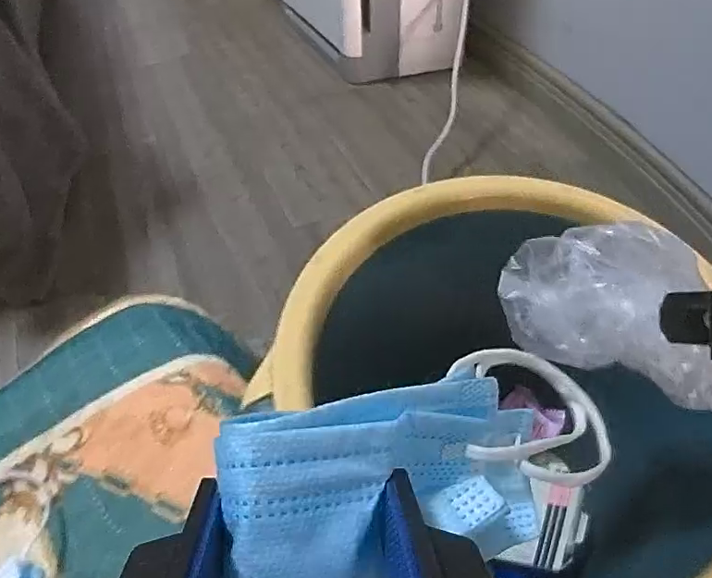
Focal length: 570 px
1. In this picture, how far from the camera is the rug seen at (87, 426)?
0.247 metres.
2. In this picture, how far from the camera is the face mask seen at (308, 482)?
0.107 metres.
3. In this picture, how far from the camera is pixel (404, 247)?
0.316 metres.
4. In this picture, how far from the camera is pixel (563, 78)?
0.846 metres.
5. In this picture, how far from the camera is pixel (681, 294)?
0.179 metres.
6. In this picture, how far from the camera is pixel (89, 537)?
0.213 metres.
